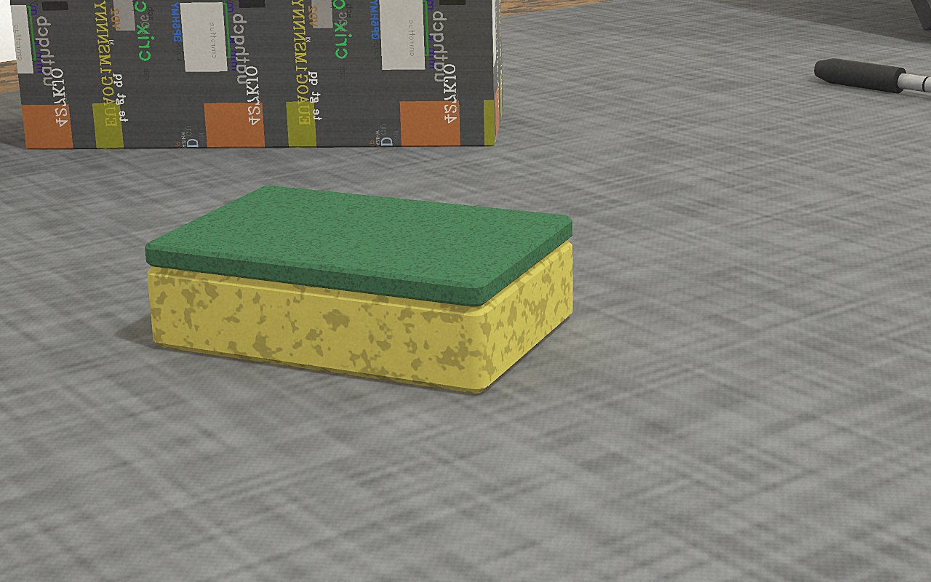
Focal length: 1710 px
| straight-line distance pixel (154, 52) to the sponge at pixel (363, 285) (cm) | 26 |
| more distant: pixel (286, 140) or the sponge at pixel (363, 285) | pixel (286, 140) |
| lens-to-pixel (190, 238) distance (cm) | 45 |
| lens-to-pixel (143, 270) distance (cm) | 51 |
